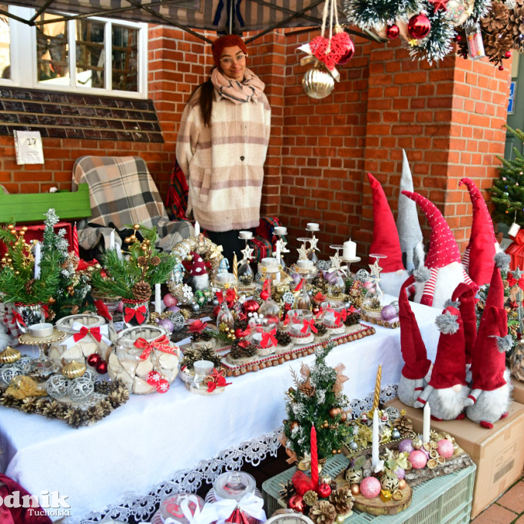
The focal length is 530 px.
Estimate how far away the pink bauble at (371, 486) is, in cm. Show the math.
Edge pixels: (370, 476), (370, 498)
Physical span ≈ 7.3 cm
Span in pixels = 498 - 476 = 22 px
Depth = focal length · physical span / span in pixels = 530 · 7.3 / 22 = 175.9 cm
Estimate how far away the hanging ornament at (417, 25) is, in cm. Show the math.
Edge pixels: (421, 12), (421, 39)
Physical span ≈ 11.6 cm
Span in pixels = 39 - 12 = 27 px
Depth = focal length · physical span / span in pixels = 530 · 11.6 / 27 = 227.7 cm
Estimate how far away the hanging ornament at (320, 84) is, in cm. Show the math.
Edge pixels: (318, 65), (318, 99)
Physical span ≈ 17.2 cm
Span in pixels = 99 - 65 = 34 px
Depth = focal length · physical span / span in pixels = 530 · 17.2 / 34 = 268.1 cm
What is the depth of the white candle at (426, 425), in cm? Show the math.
Edge pixels: (426, 402), (425, 443)
Physical span ≈ 14.9 cm
Span in pixels = √((426 - 425)² + (443 - 402)²) = 41 px
Depth = focal length · physical span / span in pixels = 530 · 14.9 / 41 = 192.6 cm
